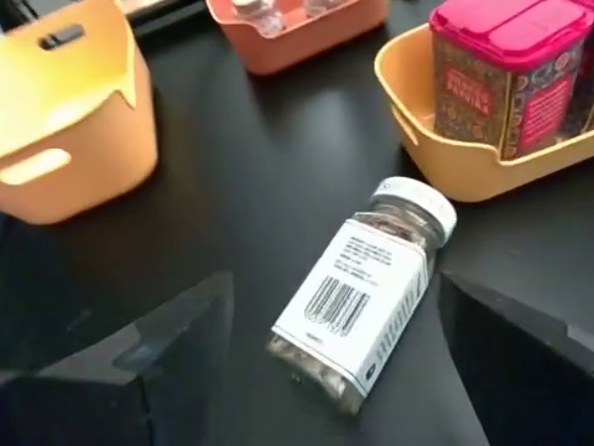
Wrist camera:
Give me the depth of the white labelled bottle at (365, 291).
0.172 m
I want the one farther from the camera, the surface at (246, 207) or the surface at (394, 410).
The surface at (246, 207)
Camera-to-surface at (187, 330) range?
0.072 m
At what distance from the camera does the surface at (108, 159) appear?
0.290 m
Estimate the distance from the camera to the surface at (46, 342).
0.266 m
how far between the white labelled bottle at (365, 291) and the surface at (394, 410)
0.059 m
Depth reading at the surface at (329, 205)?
0.261 m
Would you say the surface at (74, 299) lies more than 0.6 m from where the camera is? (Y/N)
N
